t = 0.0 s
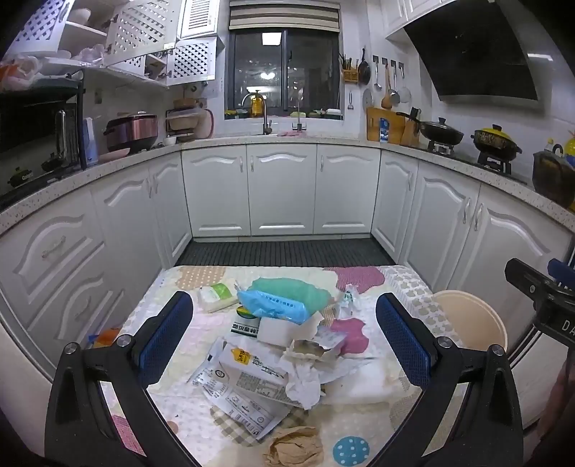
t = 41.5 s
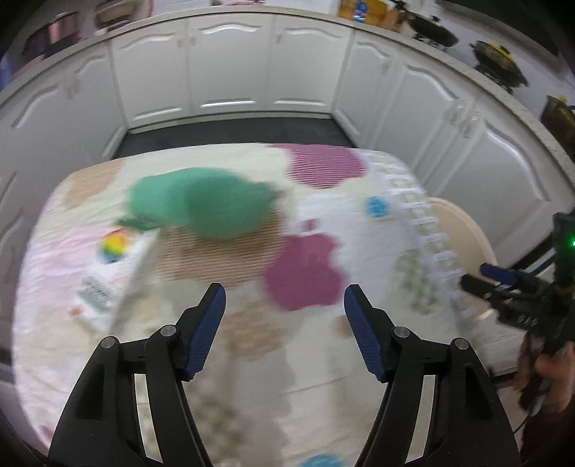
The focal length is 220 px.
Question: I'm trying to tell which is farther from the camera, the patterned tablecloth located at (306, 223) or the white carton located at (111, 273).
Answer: patterned tablecloth

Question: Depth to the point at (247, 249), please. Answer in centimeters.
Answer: 19.9

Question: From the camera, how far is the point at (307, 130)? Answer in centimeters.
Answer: 126.4

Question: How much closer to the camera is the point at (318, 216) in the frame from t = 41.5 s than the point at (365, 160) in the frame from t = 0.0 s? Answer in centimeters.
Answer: 114.0

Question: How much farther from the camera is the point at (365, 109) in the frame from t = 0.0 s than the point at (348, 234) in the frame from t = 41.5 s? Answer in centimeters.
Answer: 139.1

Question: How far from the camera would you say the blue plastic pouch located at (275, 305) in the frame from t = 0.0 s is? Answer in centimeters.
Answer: 21.9

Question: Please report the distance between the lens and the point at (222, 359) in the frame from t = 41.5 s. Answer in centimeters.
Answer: 14.4

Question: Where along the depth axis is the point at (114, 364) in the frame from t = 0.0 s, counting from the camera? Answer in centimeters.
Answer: 4.6

